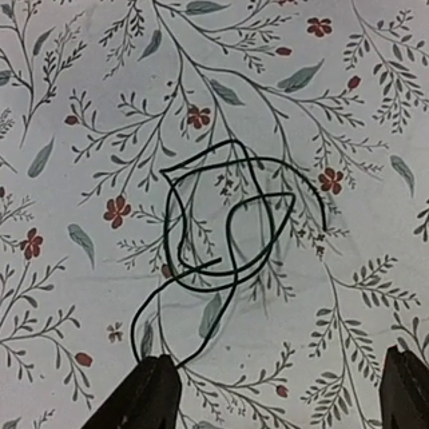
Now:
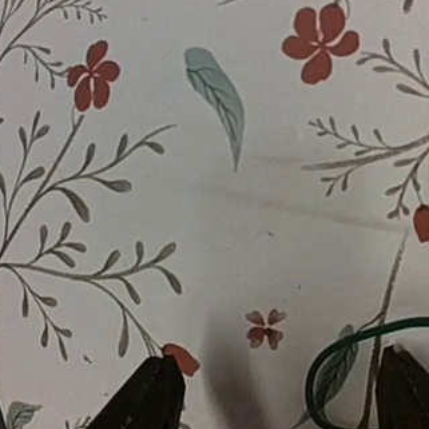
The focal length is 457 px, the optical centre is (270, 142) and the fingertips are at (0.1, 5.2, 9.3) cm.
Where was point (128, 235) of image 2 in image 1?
[55, 308]
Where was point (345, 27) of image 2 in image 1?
[125, 203]
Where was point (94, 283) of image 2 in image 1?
[42, 336]
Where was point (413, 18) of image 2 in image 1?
[149, 193]
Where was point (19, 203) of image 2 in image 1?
[2, 309]
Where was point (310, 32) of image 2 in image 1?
[112, 209]
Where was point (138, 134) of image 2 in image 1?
[54, 263]
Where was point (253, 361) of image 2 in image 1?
[113, 349]
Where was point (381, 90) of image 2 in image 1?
[141, 224]
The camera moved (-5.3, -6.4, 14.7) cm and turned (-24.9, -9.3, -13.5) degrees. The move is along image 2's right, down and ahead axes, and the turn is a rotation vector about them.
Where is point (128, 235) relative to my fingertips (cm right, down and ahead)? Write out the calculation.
In image 1: (55, 308)
Lens distortion: too large to triangulate
Depth ≈ 11.3 cm
Right of the camera ≈ -3.7 cm
Down from the camera ≈ 2.4 cm
From the fingertips = (right, down, depth) - fingertips = (-3.7, 2.4, 11.3) - (0.1, 5.2, 9.3) = (-3.8, -2.8, 2.0) cm
Between the fingers? no
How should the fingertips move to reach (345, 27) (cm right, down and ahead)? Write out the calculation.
In image 1: (125, 203)
Lens distortion: too large to triangulate
Depth ≈ 10.3 cm
Right of the camera = (x - centre x) * depth / focal length = (345 - 270) * 10.3 / 457 = 1.7 cm
Down from the camera = (y - centre y) * depth / focal length = (27 - 142) * 10.3 / 457 = -2.6 cm
From the fingertips = (right, down, depth) - fingertips = (1.7, -2.6, 10.3) - (0.1, 5.2, 9.3) = (1.6, -7.8, 1.0) cm
Between the fingers? no
